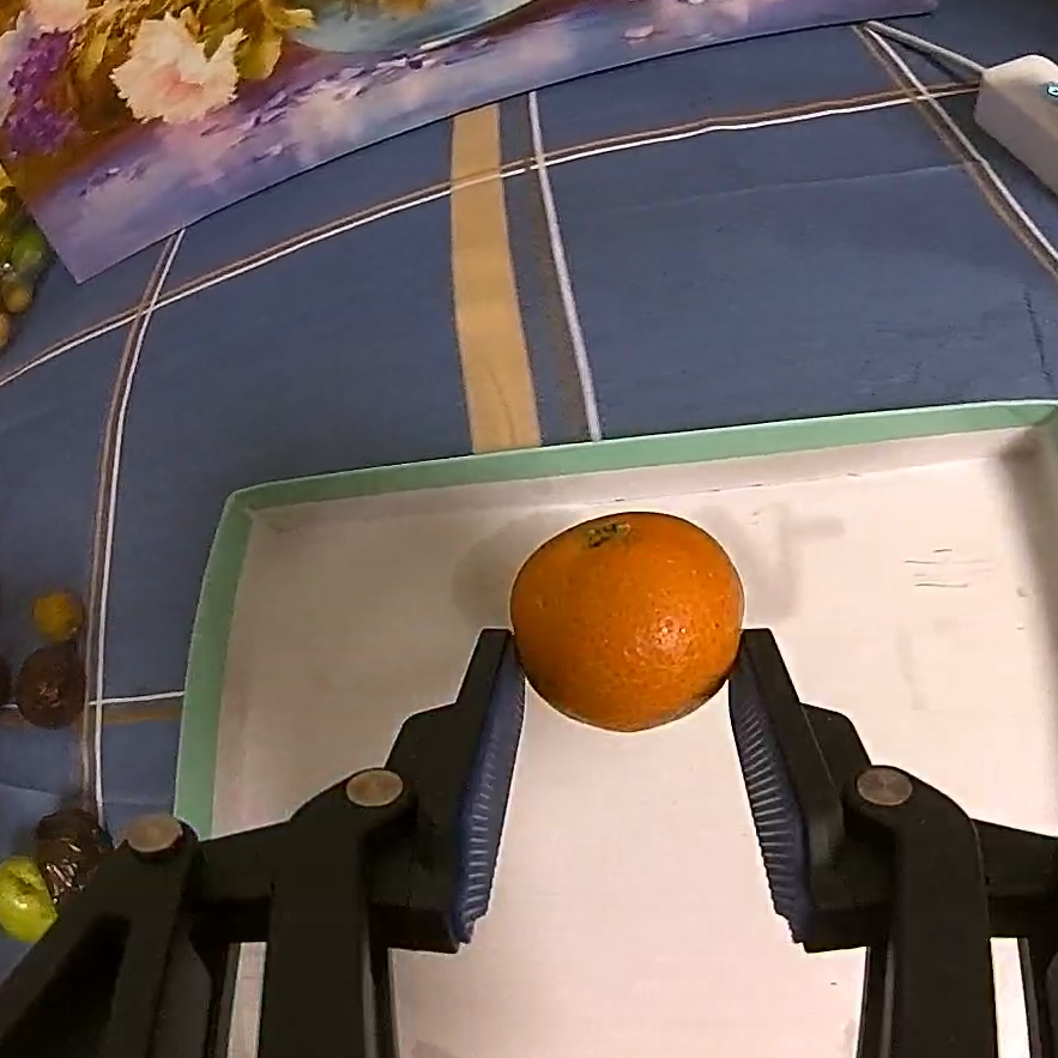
please estimate depth for the tray located at (632, 1025)
[inches] Number only. Answer: 6.4
nearer the camera? the power strip located at (1031, 106) or the orange located at (624, 609) Answer: orange
How wide does the hand have to open to take the orange located at (624, 609) in inches? Number only. Answer: 1.4
Measure the straight-line distance from the power strip located at (1031, 106) to the orange located at (624, 609). [inches] Number only. Answer: 12.1
